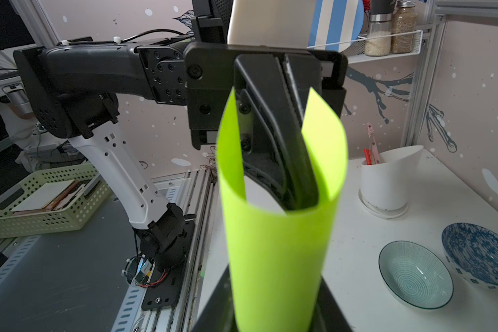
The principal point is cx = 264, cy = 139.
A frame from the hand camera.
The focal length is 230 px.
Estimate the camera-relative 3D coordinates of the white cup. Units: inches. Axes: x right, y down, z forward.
10.3, 3.3, 19.7

